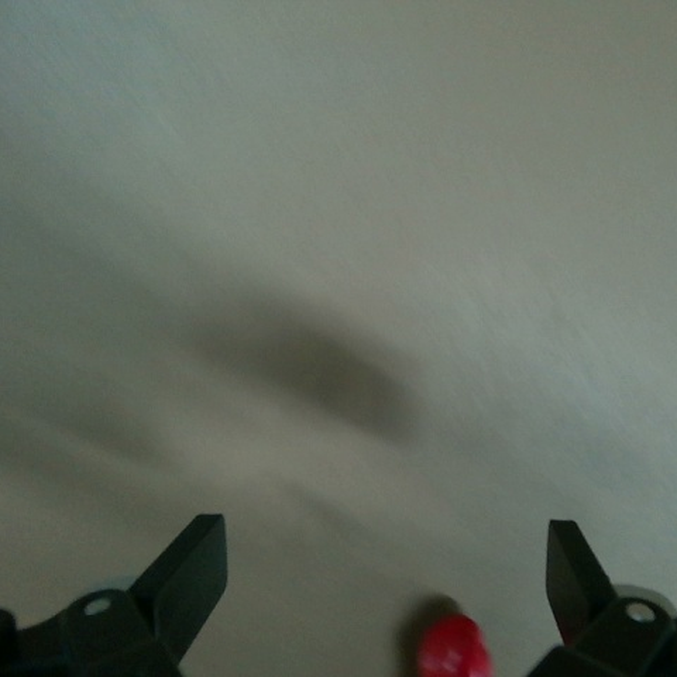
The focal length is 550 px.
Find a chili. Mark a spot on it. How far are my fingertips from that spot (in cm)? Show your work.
Where the fingertips would meet: at (387, 551), depth ≈ 16.4 cm
Chili: at (456, 649), depth ≈ 20.8 cm
Forward = object depth − fingertip depth = 20.8 − 16.4 = 4.4 cm
Right of the fingertips ≈ 2.4 cm
Down from the fingertips ≈ 5.5 cm
Distance = √(forward² + right² + down²) = √(4.4² + 2.4² + 5.5²) = 7.4 cm
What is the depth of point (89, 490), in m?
0.184
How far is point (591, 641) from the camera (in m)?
0.094
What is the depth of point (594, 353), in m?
0.212
